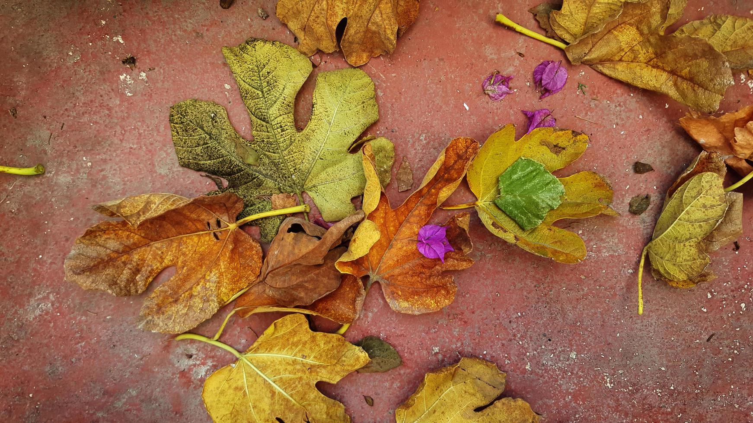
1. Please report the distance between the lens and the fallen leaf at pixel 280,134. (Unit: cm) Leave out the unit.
39.5
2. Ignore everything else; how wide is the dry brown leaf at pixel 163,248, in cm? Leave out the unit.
10.5
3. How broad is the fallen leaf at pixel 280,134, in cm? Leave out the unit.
17.1
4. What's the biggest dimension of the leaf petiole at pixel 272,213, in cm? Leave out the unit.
6.4
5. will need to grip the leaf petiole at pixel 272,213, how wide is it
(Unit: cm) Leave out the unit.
0.4
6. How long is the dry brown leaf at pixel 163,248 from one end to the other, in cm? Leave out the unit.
14.7
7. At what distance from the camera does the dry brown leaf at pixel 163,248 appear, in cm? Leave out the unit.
38.6
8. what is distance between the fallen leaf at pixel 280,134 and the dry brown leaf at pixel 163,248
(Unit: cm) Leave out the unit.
12.4
